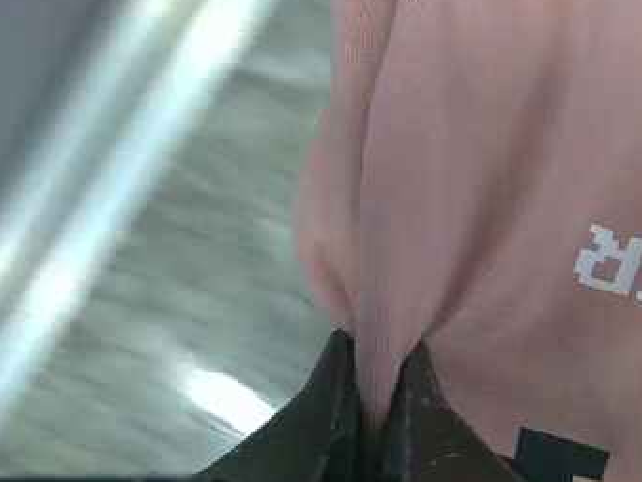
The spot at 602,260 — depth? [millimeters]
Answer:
roughly 154 mm
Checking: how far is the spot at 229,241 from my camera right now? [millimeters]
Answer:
roughly 197 mm
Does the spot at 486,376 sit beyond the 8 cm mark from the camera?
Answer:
yes
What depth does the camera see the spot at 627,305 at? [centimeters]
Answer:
roughly 15.6 cm
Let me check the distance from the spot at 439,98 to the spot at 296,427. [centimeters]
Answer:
roughly 7.2 cm
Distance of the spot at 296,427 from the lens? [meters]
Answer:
roughly 0.097 m
